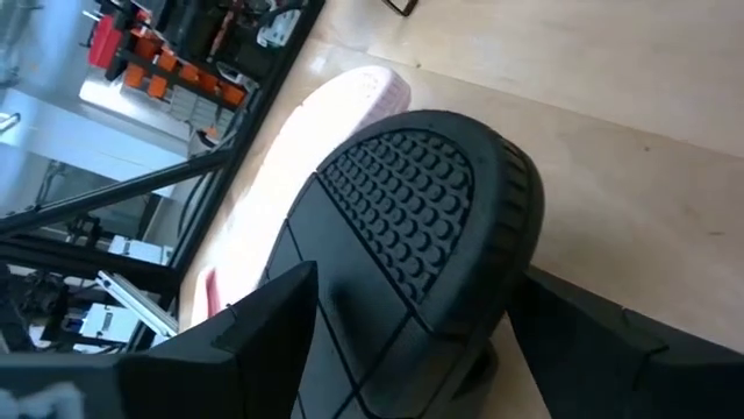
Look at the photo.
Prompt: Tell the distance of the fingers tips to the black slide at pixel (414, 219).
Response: 2.0 cm in a straight line.

